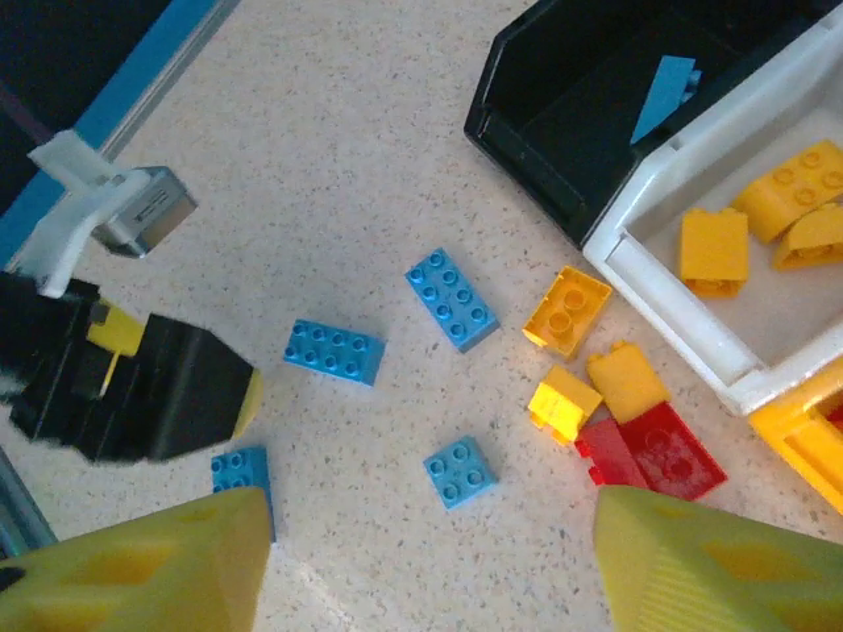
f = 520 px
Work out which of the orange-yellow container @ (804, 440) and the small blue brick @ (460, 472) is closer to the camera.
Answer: The orange-yellow container
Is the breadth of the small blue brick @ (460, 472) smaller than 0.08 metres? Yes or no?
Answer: Yes
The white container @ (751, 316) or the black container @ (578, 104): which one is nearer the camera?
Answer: The white container
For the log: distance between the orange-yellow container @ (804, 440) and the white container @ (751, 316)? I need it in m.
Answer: About 0.080 metres
